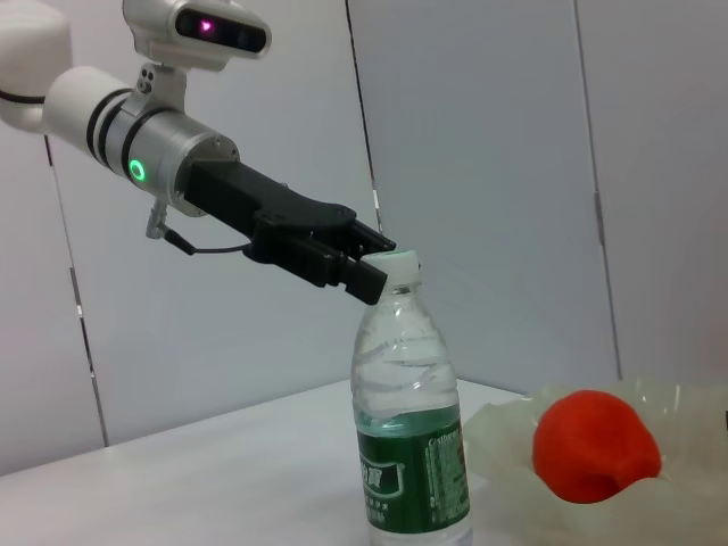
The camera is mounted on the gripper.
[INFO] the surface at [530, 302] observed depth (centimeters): 73
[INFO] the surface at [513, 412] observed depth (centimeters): 55
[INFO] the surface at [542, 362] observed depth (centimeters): 73
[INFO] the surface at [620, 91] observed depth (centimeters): 58
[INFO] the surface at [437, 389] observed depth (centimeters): 43
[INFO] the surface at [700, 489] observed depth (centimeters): 47
